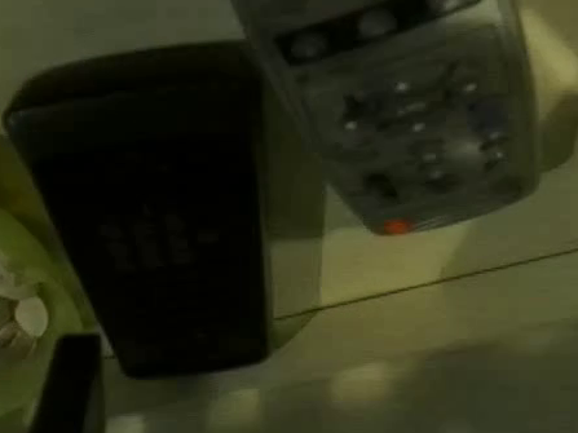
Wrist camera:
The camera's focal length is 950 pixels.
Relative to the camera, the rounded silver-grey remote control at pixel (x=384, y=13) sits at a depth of 6 inches.
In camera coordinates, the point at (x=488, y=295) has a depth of 13 inches.
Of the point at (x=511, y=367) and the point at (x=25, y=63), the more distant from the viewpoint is the point at (x=511, y=367).
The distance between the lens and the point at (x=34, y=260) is 9 inches.
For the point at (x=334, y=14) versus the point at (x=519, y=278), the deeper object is the point at (x=519, y=278).
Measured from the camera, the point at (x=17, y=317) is 11 inches away.
